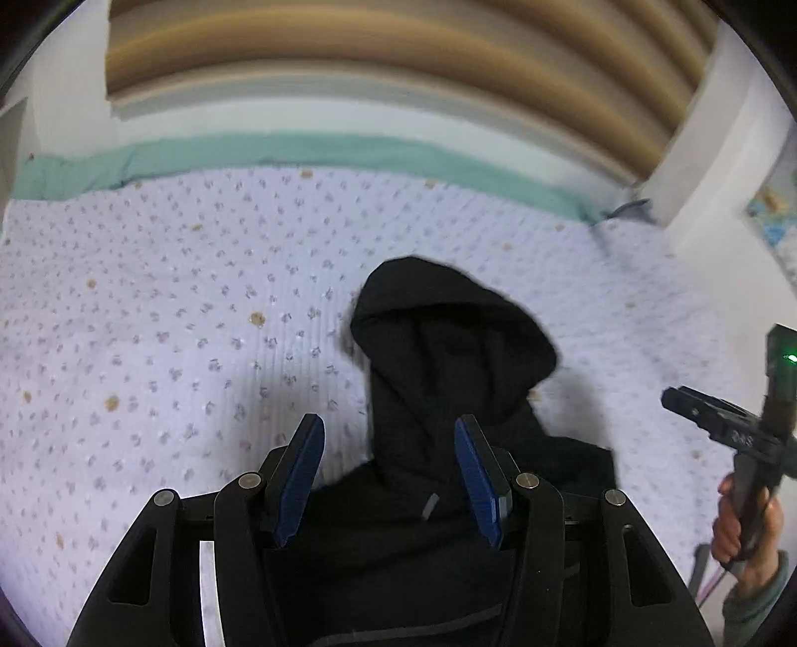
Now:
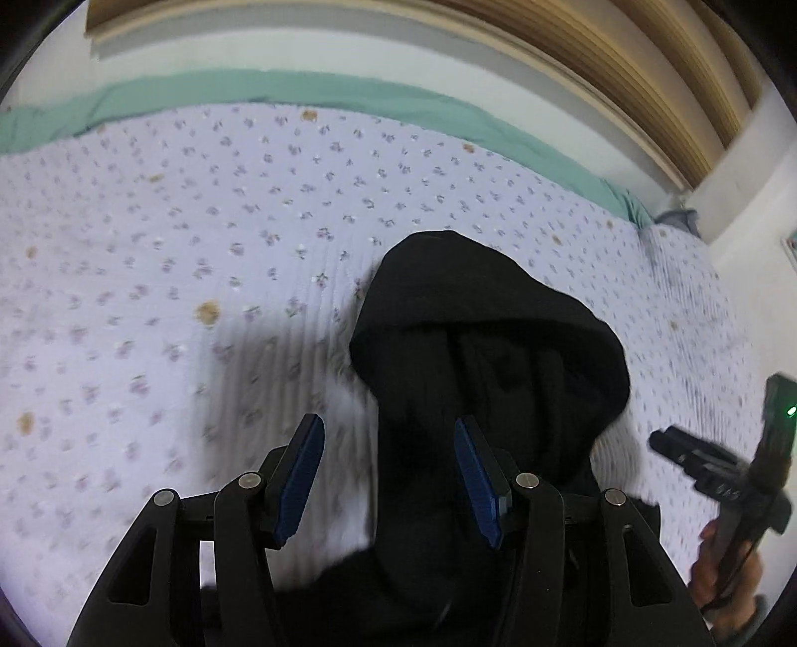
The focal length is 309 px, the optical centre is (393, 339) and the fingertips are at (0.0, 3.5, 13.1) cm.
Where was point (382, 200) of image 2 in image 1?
[365, 235]
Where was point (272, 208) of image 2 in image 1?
[290, 247]
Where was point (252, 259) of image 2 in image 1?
[281, 283]
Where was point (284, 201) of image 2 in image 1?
[297, 242]
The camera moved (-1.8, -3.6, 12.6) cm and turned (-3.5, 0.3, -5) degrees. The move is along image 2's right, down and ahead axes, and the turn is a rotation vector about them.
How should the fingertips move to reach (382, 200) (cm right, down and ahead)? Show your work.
In image 1: (365, 235)
Lens distortion: too large to triangulate
Depth by eye ~ 29.4 cm
Right of the camera ~ -1.1 cm
Down from the camera ~ -14.2 cm
Offset = (right, down, depth) - fingertips = (-1.1, -14.2, 29.4) - (0.0, 3.5, 13.1) = (-1.1, -17.7, 16.3) cm
Would closing now pinch that exact spot? no
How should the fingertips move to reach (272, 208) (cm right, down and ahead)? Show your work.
In image 1: (290, 247)
Lens distortion: too large to triangulate
Depth by eye ~ 24.8 cm
Right of the camera ~ -11.1 cm
Down from the camera ~ -12.0 cm
Offset = (right, down, depth) - fingertips = (-11.1, -12.0, 24.8) - (0.0, 3.5, 13.1) = (-11.1, -15.5, 11.7) cm
Would closing now pinch that exact spot? no
